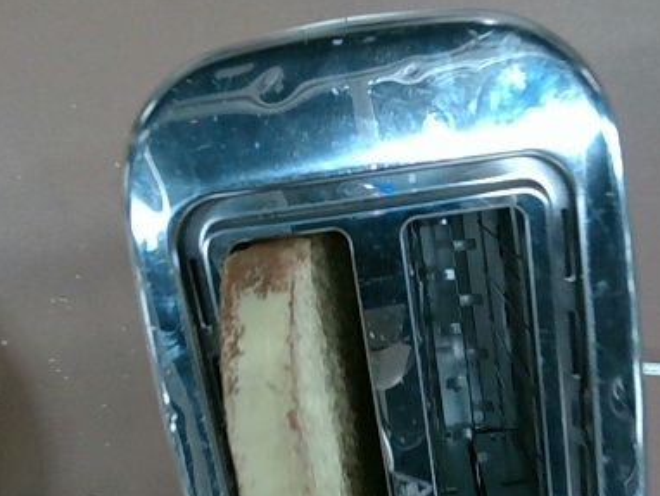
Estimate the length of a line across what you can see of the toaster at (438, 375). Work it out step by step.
True span: about 15.0 cm
Opposite edges: (160, 404), (638, 355)
Span in the image = sqrt((638 - 160)^2 + (404 - 355)^2) = 481 px
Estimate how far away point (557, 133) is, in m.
0.186
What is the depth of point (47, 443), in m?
0.405
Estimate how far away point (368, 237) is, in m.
0.195
